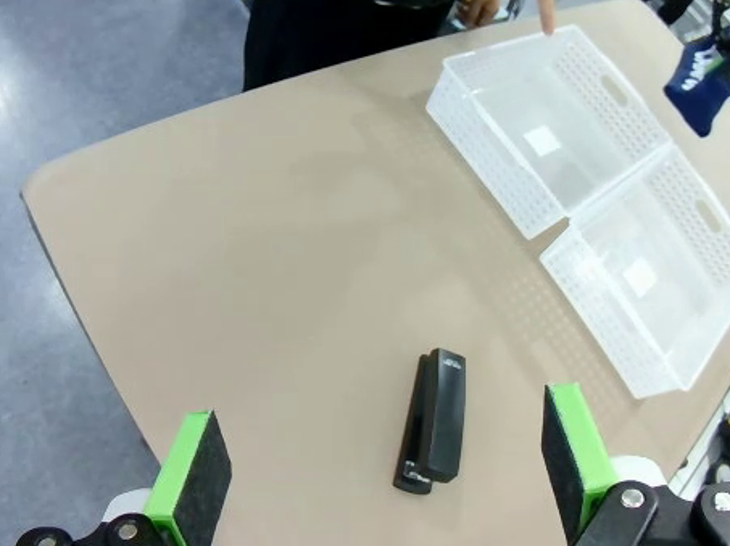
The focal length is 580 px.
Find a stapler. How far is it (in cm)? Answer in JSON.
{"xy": [432, 419], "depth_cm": 43.4}
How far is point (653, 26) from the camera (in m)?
0.994
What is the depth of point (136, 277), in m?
0.465
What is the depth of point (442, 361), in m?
0.471
